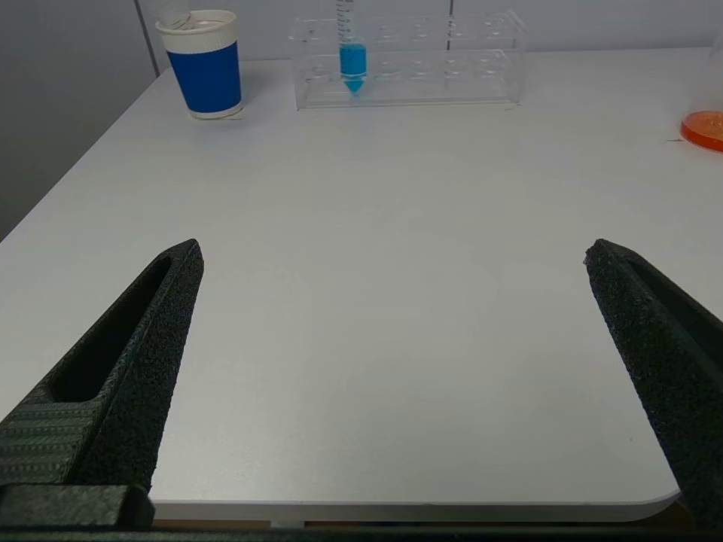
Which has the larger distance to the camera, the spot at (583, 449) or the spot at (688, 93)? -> the spot at (688, 93)
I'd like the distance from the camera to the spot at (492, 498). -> roughly 20.8 centimetres
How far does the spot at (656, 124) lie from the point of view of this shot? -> roughly 47.0 centimetres
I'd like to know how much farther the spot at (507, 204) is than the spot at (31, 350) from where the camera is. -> roughly 9.3 centimetres
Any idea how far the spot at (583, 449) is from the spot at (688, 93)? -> roughly 48.2 centimetres
